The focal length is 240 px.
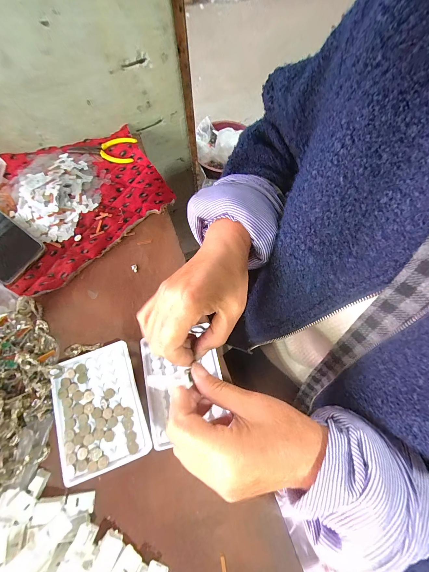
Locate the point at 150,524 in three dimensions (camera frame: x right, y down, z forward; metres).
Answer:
(-0.069, 0.259, 0.257)

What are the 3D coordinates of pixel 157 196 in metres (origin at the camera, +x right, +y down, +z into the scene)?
(-0.095, -0.150, 0.396)

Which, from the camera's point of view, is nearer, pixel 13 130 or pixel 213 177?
pixel 13 130

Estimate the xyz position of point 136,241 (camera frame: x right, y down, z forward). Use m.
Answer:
(-0.124, -0.071, 0.375)

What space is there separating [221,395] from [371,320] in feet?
0.49

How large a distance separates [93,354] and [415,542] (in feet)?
1.12

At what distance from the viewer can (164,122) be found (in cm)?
48.5

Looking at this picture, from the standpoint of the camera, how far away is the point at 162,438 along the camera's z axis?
0.28m

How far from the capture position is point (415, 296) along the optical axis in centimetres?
18.1

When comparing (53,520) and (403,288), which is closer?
(403,288)

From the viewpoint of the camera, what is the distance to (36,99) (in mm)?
384

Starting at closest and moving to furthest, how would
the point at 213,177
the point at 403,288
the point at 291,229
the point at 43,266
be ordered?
the point at 403,288 → the point at 291,229 → the point at 43,266 → the point at 213,177

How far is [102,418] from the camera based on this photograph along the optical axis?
27.3 centimetres

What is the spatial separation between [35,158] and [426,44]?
0.54 m

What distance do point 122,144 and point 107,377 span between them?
40.6cm

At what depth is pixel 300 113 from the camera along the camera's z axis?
0.885ft

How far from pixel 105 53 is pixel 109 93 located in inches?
2.24

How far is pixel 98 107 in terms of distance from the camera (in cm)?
42.1

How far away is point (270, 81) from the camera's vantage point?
30.9 centimetres

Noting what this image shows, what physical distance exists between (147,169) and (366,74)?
346 mm

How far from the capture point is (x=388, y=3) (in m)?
0.15

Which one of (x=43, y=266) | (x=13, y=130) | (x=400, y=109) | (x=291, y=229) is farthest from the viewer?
(x=13, y=130)

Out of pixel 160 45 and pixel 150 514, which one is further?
pixel 160 45
